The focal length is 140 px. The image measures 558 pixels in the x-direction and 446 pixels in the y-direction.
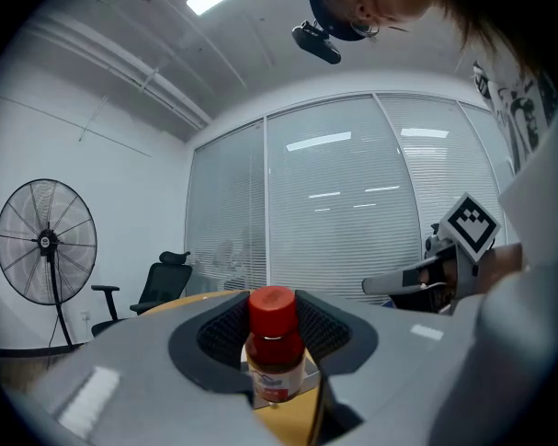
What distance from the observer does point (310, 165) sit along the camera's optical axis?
1042 millimetres

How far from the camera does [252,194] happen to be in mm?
1185

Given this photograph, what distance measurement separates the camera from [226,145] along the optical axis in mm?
1398

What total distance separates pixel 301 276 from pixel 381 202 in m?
0.765

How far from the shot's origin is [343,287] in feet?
2.765

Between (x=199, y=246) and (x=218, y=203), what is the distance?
0.503m

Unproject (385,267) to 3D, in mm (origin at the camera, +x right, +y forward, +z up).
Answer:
(706, 766, -287)

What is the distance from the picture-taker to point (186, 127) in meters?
1.670

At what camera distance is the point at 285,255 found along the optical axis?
1015 mm

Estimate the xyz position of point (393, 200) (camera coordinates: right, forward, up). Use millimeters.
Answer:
(794, 801, 162)

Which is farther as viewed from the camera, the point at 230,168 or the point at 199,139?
the point at 199,139

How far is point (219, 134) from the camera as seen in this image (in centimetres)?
142.9

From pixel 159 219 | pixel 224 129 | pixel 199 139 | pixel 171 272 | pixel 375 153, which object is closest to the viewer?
pixel 375 153

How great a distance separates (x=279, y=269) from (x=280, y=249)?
154 millimetres

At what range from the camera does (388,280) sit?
0.138m

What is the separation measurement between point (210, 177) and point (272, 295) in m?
1.610

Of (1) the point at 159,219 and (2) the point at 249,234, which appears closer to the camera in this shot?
(2) the point at 249,234

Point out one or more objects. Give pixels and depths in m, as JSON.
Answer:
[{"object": "small bottle", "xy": [274, 345], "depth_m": 0.086}]
